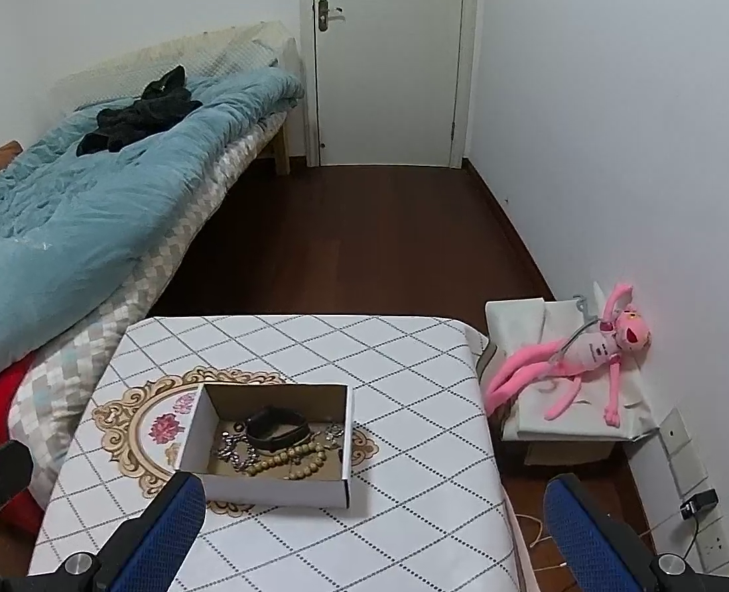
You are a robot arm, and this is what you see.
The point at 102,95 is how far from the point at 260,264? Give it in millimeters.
1687
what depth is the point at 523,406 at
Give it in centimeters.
81
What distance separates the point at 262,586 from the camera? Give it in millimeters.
328
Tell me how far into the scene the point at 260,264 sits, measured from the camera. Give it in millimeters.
1600
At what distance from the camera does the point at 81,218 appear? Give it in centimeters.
65
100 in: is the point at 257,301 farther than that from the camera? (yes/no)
no
